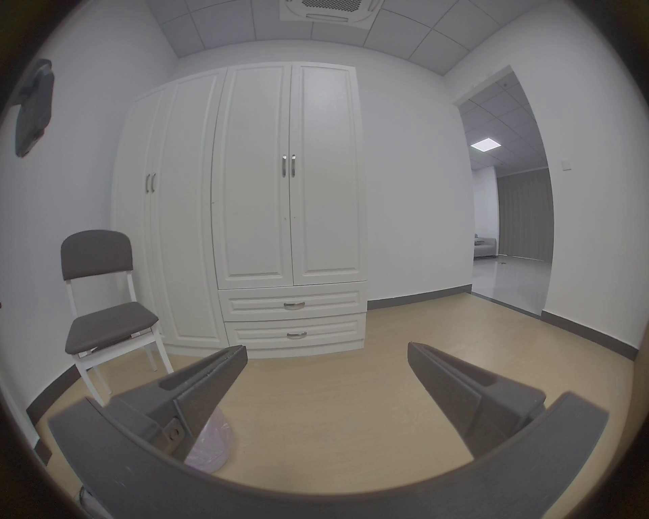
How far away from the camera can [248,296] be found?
84.3 cm

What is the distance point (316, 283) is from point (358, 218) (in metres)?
0.404

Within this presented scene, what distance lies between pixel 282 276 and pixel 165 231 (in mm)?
694

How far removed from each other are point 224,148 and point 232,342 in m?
1.036

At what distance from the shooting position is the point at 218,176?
73.9cm

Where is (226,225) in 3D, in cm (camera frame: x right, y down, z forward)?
(-48.1, -17.2, 78.3)

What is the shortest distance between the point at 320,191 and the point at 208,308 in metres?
0.854

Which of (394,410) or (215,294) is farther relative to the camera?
(215,294)

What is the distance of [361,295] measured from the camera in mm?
940

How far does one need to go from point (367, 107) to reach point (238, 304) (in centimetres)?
194.0

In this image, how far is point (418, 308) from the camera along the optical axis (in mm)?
1511

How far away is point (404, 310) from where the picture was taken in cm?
150.9

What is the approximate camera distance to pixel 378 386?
70.1cm

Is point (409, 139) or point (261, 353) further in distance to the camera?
point (409, 139)

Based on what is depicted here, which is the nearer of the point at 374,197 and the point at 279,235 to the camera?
the point at 279,235

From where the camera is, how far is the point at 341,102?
766 millimetres

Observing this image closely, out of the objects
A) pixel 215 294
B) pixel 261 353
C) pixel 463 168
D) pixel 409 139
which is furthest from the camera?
pixel 463 168

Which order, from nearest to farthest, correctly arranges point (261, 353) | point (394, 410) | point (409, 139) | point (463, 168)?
point (394, 410) → point (261, 353) → point (409, 139) → point (463, 168)

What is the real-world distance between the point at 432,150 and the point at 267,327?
2154 millimetres

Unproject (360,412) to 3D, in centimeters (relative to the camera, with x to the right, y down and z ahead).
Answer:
(14.7, 61.7, 56.7)

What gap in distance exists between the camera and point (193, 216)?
745 mm

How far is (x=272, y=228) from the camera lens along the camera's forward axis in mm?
825

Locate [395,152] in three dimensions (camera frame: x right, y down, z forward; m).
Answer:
(0.659, -0.999, 1.402)
